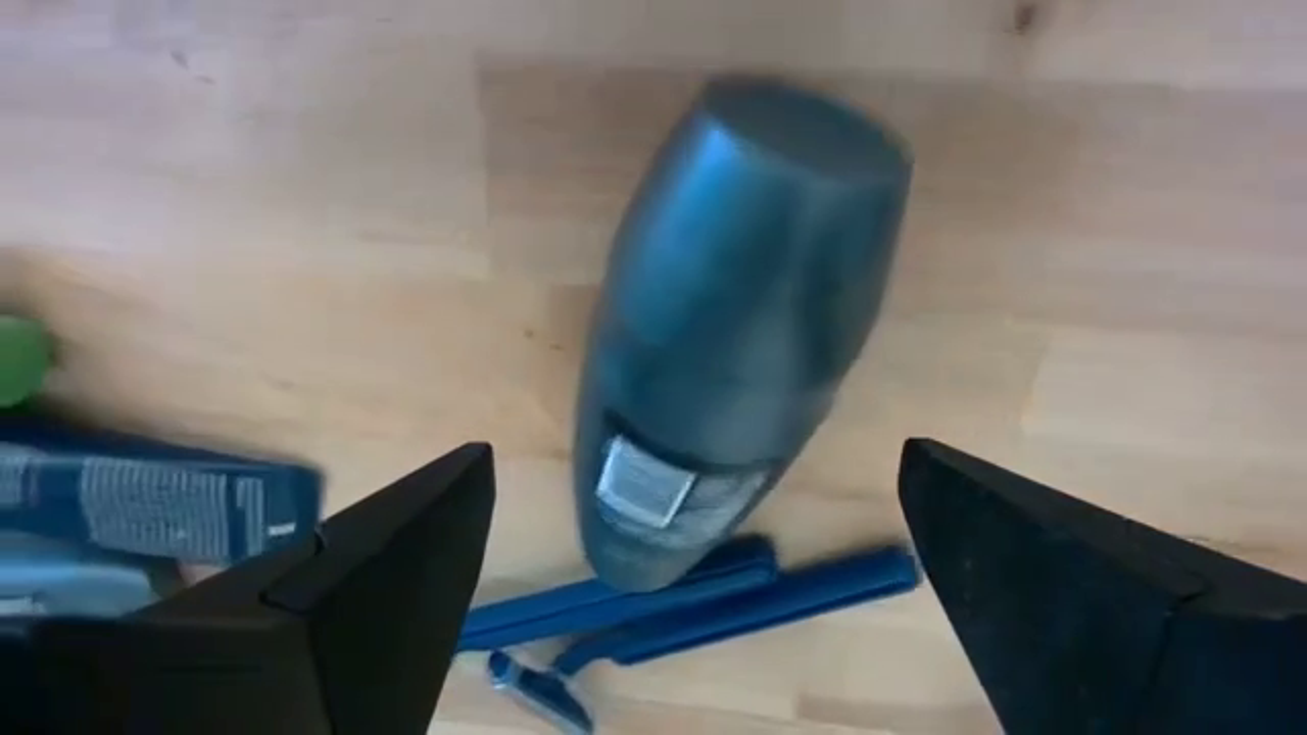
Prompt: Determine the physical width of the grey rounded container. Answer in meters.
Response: 0.044 m

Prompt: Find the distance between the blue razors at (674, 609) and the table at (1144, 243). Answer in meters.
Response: 0.132 m

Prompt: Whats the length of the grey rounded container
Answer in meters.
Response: 0.110 m

